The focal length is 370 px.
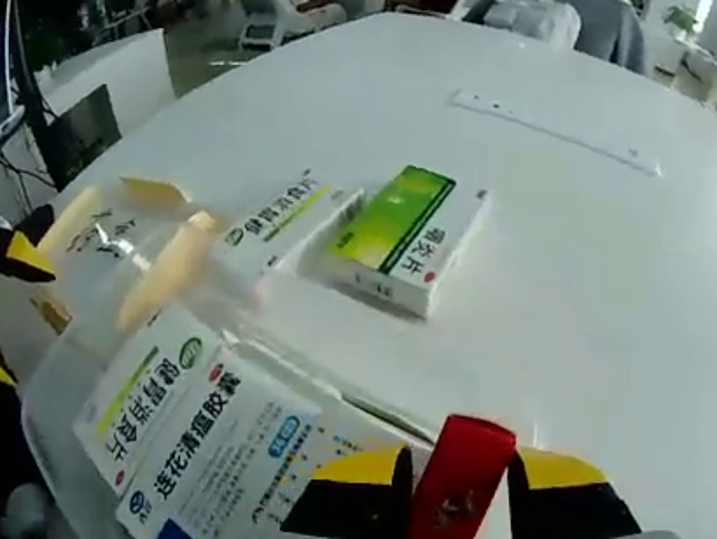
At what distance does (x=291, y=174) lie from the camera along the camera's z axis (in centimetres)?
35.5

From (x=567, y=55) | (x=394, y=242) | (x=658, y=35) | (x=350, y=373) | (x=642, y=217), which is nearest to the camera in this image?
(x=350, y=373)

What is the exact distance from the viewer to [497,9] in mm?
890

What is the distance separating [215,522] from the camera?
5.33 inches

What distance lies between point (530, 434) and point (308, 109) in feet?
1.451

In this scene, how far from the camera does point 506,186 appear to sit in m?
0.325

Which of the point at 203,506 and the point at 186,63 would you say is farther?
the point at 186,63

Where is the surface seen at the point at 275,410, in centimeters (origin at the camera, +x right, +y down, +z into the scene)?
(-4.4, 6.7, 17.2)

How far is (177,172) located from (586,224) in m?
0.434

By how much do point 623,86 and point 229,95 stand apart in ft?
2.486

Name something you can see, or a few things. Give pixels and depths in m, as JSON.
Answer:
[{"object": "green box", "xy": [403, 237], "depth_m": 0.246}, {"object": "white table", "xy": [647, 296], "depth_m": 0.228}, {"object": "white strip", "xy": [558, 132], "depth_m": 0.400}, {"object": "white box", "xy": [280, 221], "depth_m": 0.269}]

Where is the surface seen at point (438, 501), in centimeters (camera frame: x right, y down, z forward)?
(1.9, 6.6, 8.9)

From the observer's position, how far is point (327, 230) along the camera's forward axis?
266 millimetres

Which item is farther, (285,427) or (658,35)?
(658,35)

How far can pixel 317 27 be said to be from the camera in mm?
2059

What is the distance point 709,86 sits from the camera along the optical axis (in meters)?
1.694

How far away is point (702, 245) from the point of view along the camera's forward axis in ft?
0.854

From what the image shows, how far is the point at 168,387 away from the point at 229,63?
372.4cm
